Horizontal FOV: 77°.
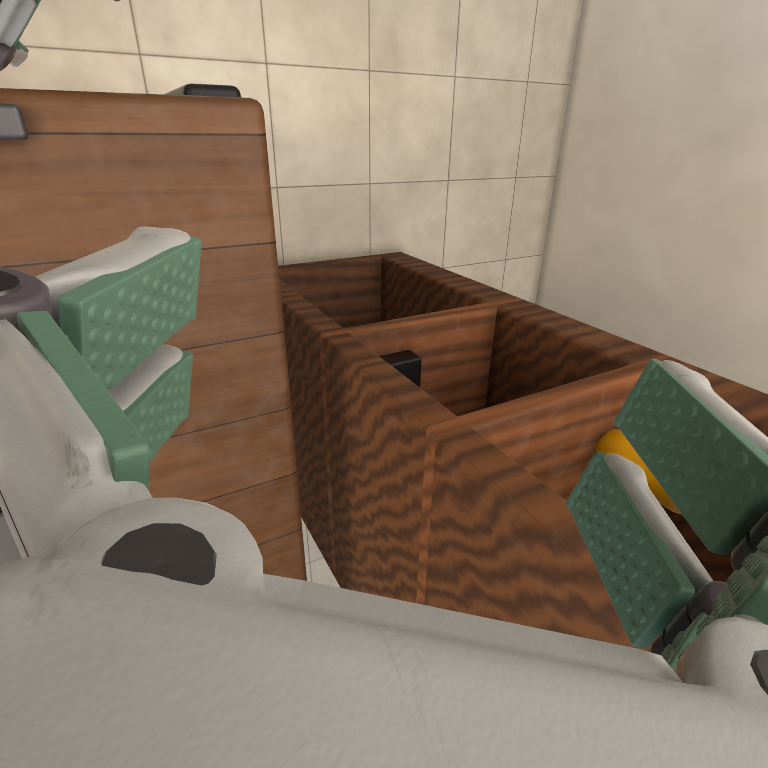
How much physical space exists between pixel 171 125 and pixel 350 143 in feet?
3.277

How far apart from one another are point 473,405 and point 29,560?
1.247 m

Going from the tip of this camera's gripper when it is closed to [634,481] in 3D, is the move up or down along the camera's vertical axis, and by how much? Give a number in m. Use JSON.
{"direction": "down", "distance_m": 0.024}

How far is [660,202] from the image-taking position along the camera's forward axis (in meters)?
1.534

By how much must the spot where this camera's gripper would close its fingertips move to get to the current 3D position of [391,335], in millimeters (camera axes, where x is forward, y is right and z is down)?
(908, 10, -105)

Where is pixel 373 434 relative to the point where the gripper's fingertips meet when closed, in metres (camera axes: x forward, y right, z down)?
(0.720, -0.025, 0.088)

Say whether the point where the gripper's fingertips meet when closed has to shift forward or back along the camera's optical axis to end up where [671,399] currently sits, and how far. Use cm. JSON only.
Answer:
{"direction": "back", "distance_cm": 1.8}

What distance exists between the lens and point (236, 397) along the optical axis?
725mm

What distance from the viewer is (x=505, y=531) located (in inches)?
22.18

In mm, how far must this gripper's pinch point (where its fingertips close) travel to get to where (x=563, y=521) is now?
450

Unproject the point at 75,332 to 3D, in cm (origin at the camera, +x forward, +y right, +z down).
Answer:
(7.4, -4.7, -0.8)

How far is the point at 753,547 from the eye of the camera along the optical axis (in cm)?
8.8

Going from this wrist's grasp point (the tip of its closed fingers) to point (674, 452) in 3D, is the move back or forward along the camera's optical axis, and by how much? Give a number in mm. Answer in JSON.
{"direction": "back", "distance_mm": 22}

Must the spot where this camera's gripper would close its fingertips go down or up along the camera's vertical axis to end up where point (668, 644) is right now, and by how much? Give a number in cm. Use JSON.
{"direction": "down", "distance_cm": 5.3}

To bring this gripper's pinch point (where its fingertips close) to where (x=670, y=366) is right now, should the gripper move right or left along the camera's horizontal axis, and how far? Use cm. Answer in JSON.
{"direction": "right", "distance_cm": 6.3}

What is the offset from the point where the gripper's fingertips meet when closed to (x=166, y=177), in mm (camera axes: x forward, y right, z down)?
(437, -260, -242)

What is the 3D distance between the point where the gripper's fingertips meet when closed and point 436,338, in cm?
98.4

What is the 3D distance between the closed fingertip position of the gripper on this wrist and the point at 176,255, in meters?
0.063

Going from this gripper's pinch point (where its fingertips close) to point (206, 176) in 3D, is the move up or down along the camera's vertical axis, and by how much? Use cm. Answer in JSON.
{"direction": "up", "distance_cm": 25.2}

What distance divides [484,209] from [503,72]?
425 mm
